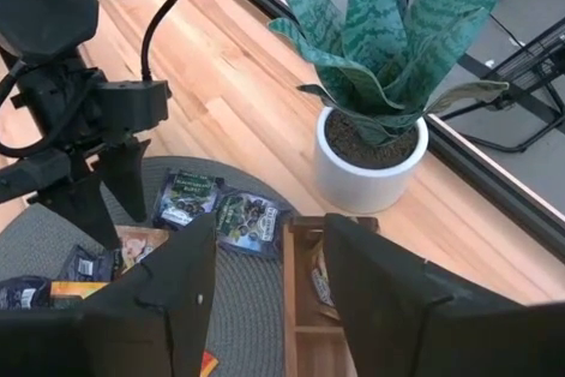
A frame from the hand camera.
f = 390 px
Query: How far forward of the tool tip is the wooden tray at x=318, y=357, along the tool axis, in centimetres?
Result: 13.5 cm ahead.
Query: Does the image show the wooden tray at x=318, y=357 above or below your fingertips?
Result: In the image, the wooden tray at x=318, y=357 is below the fingertips.
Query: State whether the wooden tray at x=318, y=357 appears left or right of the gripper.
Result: Right, that's it.
